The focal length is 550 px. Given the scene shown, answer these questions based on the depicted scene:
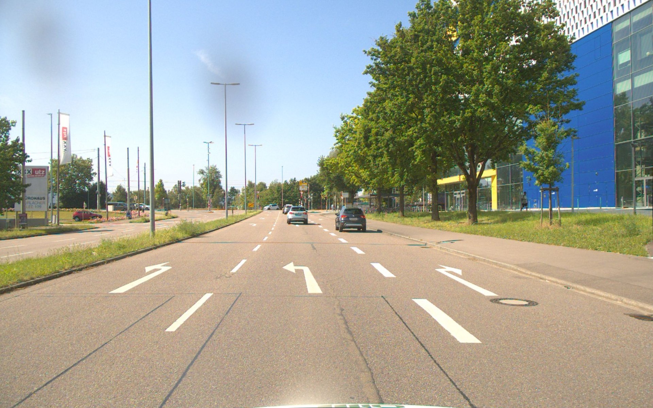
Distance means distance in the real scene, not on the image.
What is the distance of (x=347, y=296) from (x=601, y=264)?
23.7 feet

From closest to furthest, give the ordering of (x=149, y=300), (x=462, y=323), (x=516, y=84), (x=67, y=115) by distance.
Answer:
(x=462, y=323), (x=149, y=300), (x=516, y=84), (x=67, y=115)

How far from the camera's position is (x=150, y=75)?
895 inches

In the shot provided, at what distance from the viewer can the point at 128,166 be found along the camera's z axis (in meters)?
79.5

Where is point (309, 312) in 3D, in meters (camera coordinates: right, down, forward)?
(-0.31, 1.49, 7.68)

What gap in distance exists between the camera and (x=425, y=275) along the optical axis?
1230 centimetres

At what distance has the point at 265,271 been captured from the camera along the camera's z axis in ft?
41.3

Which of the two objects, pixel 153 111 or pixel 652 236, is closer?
pixel 652 236

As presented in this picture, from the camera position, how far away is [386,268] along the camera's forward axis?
13.5 metres

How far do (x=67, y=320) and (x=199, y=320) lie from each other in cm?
169

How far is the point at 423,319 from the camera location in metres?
7.42

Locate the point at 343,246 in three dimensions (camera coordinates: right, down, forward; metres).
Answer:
(0.43, 1.66, 20.87)

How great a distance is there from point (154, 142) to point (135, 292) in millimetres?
14440

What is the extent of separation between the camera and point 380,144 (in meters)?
42.1

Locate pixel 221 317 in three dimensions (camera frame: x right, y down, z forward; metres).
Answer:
(-1.48, 1.49, 7.39)

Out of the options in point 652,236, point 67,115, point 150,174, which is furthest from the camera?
point 67,115

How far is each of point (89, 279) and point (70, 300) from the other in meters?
2.31

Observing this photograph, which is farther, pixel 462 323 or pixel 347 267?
pixel 347 267

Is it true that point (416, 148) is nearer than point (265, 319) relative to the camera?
No

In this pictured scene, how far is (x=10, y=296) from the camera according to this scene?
9.02m

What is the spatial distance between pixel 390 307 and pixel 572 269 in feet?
20.8

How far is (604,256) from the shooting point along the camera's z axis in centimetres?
1435

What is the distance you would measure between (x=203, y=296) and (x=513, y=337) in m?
5.10
